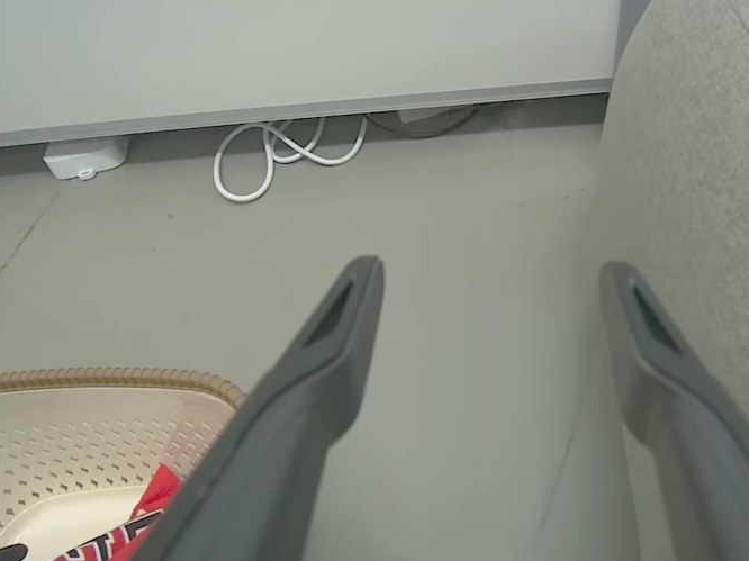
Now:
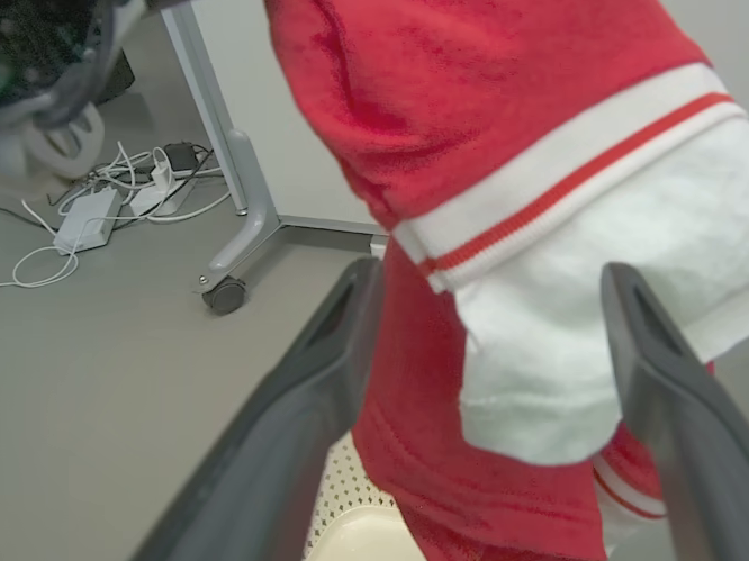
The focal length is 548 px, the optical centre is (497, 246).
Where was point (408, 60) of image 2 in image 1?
out of view
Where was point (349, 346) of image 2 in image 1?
on the gripper
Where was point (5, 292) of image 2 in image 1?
out of view
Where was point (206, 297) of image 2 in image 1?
out of view
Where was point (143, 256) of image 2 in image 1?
out of view
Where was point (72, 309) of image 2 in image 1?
out of view
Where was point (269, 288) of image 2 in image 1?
out of view
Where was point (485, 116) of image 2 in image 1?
moved
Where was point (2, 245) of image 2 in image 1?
out of view
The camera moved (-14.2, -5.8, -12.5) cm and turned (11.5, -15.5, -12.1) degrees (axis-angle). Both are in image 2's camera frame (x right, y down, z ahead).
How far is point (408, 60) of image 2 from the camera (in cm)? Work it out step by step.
Same point in image 1: out of view, so can't triangulate
Estimated depth ≈ 10.6 cm
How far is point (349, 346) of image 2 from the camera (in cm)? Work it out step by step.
Same point in image 1: it moves with the camera, so can't triangulate
Estimated depth ≈ 8.5 cm
